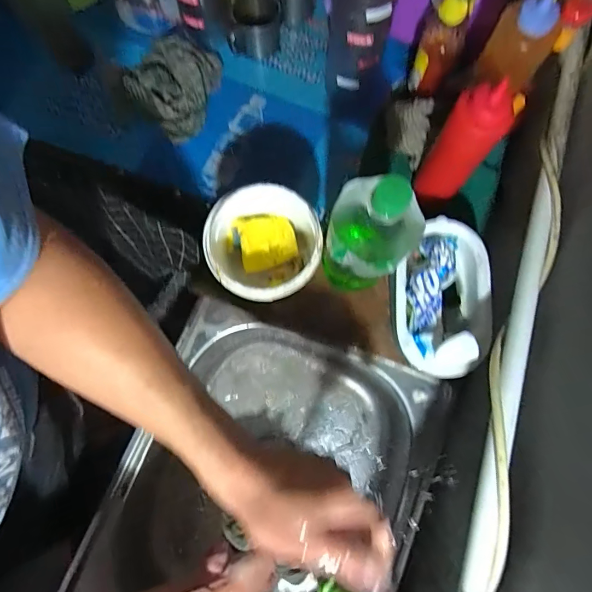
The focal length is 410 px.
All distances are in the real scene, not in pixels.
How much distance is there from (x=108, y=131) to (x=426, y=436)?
26.62 inches

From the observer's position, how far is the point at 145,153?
2.115ft

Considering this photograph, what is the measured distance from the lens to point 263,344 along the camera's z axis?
71.9cm

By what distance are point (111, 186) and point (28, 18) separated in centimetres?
31.2

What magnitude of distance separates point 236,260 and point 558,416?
40.9cm

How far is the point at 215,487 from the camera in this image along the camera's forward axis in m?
0.305

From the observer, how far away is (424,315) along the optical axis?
1.568ft

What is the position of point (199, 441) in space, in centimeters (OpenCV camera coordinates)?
(-7.2, 10.9, 30.7)

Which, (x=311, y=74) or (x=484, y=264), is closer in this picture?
(x=484, y=264)

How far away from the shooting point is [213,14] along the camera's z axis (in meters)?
0.647

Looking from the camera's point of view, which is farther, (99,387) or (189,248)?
(189,248)

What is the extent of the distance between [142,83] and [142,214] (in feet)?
0.681

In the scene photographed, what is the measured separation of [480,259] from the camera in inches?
20.01

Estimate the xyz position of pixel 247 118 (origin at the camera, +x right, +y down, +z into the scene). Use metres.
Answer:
(-0.080, -0.289, 0.664)

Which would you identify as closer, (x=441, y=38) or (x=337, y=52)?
(x=441, y=38)

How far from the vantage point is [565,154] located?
0.484 m

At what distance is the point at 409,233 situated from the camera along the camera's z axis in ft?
1.300

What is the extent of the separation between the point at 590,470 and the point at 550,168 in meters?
0.327

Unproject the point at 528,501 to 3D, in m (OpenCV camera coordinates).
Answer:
(0.224, 0.198, 0.392)

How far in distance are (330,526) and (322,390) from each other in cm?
40.6

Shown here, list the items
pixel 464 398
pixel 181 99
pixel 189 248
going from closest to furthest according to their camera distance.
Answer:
pixel 464 398
pixel 181 99
pixel 189 248

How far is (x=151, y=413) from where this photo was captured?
30.5cm

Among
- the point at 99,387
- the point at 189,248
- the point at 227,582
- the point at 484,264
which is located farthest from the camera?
the point at 189,248
